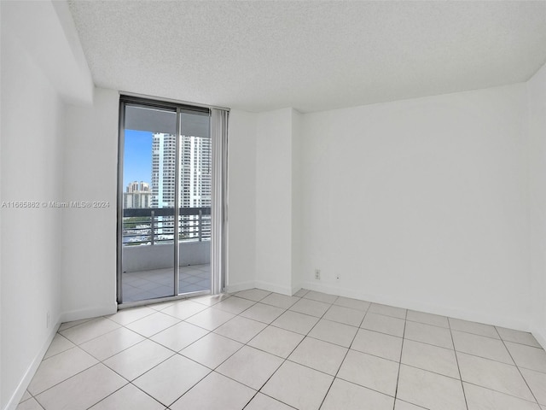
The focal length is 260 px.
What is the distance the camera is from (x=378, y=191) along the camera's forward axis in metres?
3.37

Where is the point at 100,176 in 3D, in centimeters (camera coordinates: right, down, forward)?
(-198, -33, 292)

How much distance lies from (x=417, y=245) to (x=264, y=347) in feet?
7.15

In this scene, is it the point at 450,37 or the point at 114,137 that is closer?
the point at 450,37

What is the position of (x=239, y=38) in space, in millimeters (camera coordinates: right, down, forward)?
(-268, -1321, 2031)

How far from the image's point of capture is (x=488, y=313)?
281cm

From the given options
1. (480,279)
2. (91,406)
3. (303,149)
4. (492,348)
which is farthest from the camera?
(303,149)

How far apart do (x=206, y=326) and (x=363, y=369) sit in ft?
5.21

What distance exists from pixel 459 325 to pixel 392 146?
7.17 ft

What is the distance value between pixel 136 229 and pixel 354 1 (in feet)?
15.9

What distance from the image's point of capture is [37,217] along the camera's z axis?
2084mm

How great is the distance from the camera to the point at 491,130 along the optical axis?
2.79m

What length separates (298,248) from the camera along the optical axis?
3.80 m

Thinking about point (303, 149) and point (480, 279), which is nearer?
point (480, 279)

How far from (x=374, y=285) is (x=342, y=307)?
0.56 m

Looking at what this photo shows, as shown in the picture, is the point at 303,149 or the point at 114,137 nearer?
the point at 114,137

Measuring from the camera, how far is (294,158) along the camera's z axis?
3.70 metres

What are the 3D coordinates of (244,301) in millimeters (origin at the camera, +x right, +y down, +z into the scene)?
(-382, 1282, 3408)

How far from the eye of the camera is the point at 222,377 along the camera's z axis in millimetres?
1938

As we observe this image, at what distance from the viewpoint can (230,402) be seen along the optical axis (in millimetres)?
1686

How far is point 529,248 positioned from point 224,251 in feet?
11.5

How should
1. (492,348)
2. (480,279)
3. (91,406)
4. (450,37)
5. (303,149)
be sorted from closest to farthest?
1. (91,406)
2. (450,37)
3. (492,348)
4. (480,279)
5. (303,149)

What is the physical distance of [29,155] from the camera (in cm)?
191
